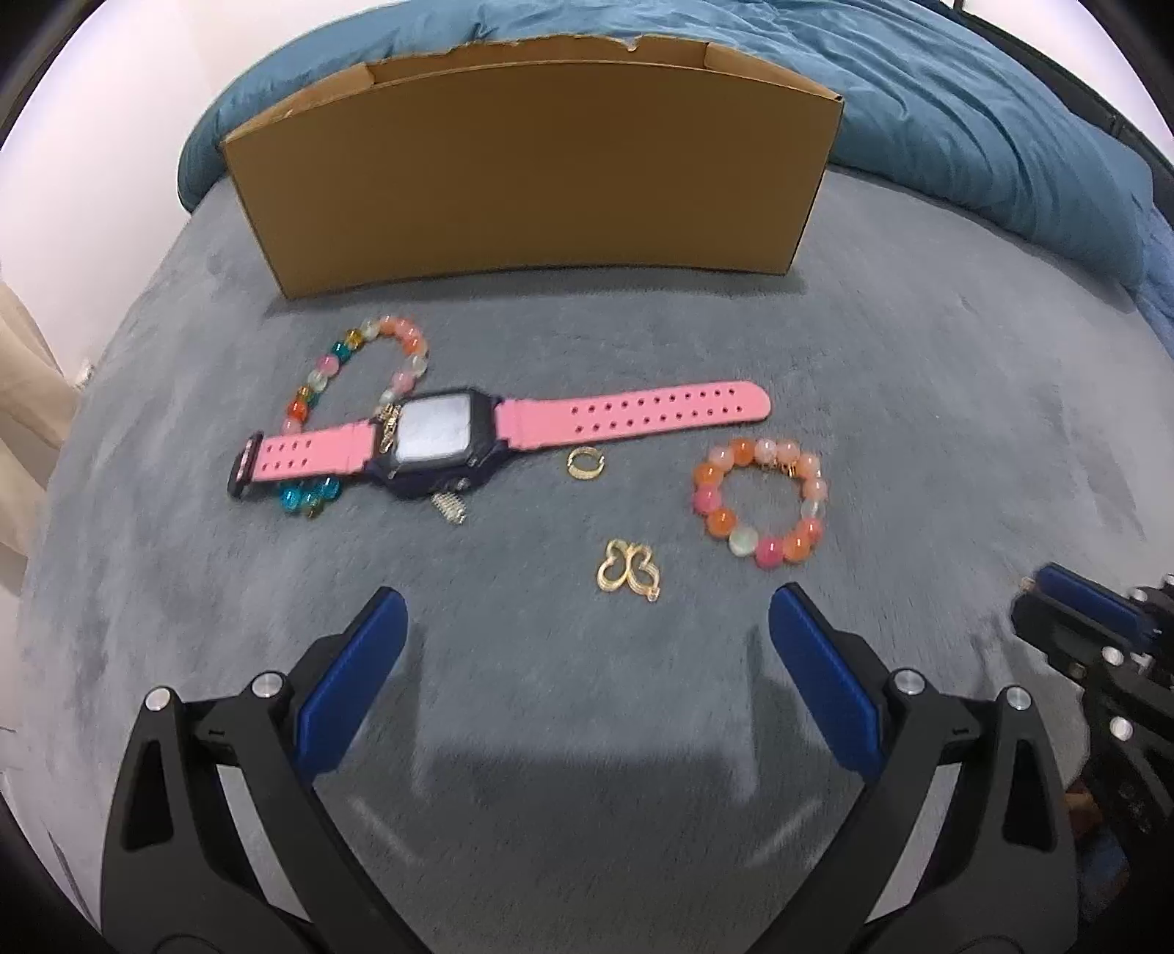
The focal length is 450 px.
**Question:** If a bug swapped left and right in a detector, which object would it wrongly call the left one, the pink watch @ (x=434, y=441) or the gold butterfly pendant @ (x=629, y=580)? Answer in JSON.
**Answer:** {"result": "the gold butterfly pendant"}

**Question:** If a cover slid in from the right edge of the image, would the pink watch @ (x=434, y=441) be hidden after or before the gold butterfly pendant @ (x=629, y=580)? Answer in JSON.
**Answer:** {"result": "after"}

